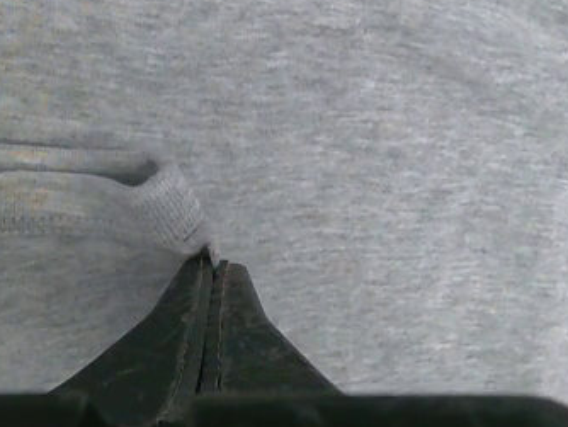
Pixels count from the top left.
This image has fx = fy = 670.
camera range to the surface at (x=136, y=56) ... 0.155 meters
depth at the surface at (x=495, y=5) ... 0.189 meters
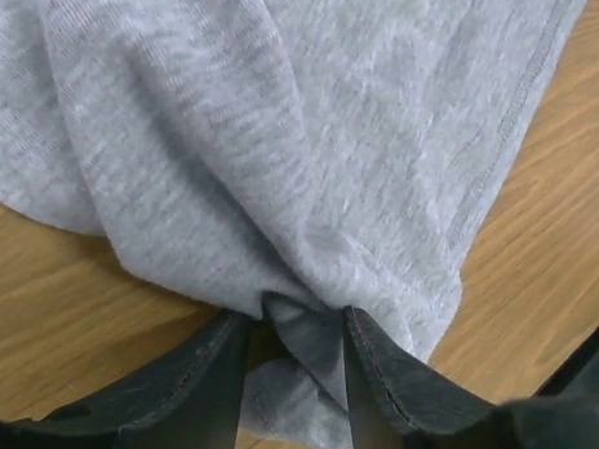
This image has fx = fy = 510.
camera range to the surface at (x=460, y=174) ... 0.196 meters
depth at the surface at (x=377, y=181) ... 0.162 meters
